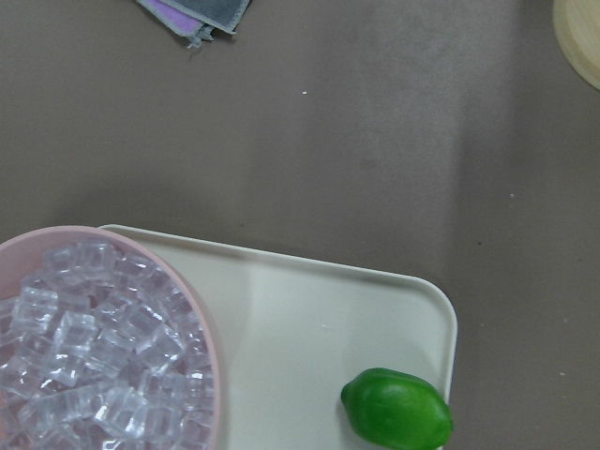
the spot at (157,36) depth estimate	39.3 cm
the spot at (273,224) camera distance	35.2 cm
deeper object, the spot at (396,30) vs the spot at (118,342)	The spot at (396,30)
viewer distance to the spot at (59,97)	39.8 cm
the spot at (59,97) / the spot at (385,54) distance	29.6 cm
